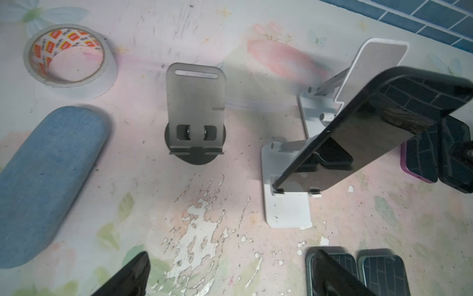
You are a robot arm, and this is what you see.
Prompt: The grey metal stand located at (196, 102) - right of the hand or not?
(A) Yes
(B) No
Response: B

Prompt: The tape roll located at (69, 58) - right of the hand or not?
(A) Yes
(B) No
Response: B

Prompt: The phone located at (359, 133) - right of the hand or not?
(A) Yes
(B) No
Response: A

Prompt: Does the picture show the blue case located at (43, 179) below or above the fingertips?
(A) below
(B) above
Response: B

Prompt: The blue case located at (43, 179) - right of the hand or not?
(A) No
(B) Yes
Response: A

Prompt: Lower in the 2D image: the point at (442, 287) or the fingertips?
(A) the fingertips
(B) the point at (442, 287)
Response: B

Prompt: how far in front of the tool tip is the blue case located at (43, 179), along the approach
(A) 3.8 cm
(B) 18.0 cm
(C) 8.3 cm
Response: C

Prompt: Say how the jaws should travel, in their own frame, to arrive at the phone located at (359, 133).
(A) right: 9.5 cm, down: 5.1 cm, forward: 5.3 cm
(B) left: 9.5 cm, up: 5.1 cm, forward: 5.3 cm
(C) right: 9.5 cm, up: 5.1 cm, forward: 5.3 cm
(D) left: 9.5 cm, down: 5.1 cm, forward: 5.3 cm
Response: C

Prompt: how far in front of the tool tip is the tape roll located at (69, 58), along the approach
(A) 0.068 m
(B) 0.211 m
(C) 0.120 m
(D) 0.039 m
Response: B

